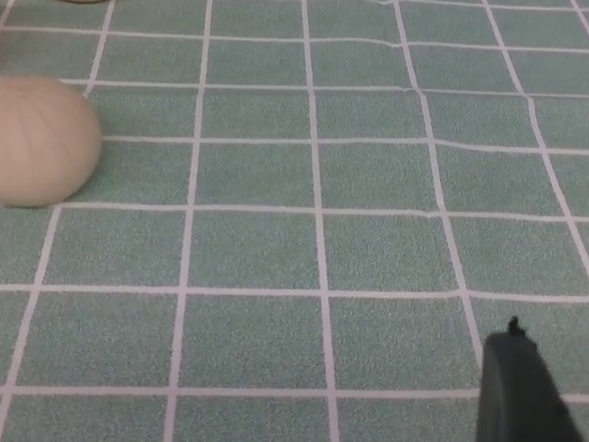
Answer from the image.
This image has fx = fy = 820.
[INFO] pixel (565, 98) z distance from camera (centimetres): 36.3
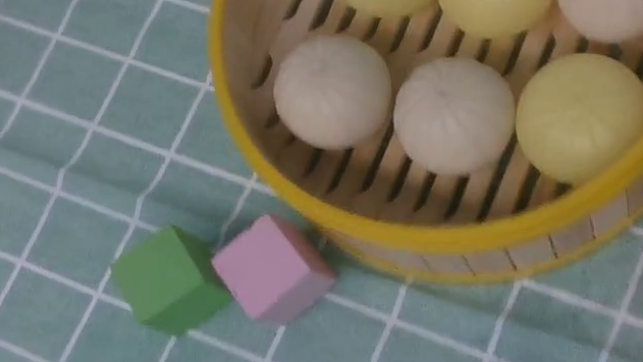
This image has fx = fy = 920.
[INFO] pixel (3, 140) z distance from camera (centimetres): 52.1
